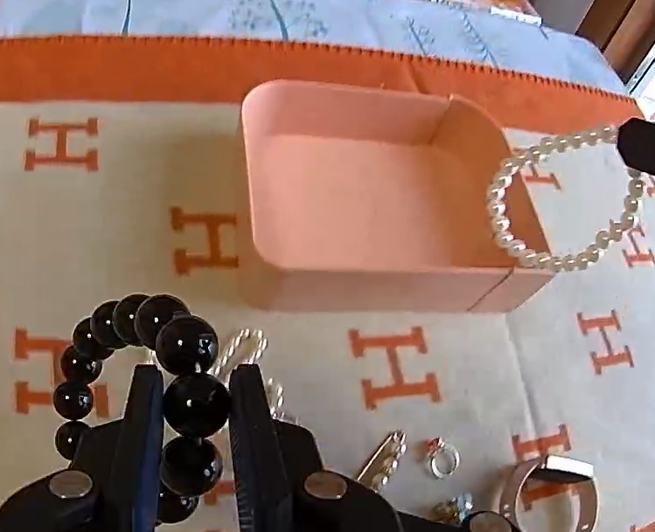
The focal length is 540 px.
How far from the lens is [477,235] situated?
1.142 feet

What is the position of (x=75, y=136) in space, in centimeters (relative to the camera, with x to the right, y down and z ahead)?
(-15.4, -8.2, 30.2)

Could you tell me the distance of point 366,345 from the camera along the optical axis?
0.290 meters

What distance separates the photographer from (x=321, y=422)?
0.262 meters

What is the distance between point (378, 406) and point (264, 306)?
8.0 cm

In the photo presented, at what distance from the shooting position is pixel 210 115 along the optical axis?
340 mm

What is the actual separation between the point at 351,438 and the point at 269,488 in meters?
0.194

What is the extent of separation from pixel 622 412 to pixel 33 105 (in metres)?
0.447

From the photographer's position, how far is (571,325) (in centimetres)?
34.1

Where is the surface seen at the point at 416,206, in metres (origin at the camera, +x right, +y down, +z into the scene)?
(0.059, -0.038, 0.347)

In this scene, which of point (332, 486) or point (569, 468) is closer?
point (332, 486)

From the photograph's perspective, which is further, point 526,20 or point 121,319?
point 526,20

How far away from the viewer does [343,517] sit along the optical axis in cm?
7.1

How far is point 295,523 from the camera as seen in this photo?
0.074 m

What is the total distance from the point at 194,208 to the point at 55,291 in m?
0.093

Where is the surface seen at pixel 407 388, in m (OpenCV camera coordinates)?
(0.045, 0.065, 0.284)

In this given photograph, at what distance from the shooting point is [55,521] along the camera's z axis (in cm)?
6.0

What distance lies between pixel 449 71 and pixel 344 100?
0.541ft

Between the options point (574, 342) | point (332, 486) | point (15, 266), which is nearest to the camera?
point (332, 486)

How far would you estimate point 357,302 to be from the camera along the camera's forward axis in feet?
0.941

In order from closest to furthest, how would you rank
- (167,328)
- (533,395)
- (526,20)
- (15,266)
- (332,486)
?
1. (332,486)
2. (167,328)
3. (15,266)
4. (533,395)
5. (526,20)

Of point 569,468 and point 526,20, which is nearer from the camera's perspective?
point 569,468

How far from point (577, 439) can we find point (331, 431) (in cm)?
16.4
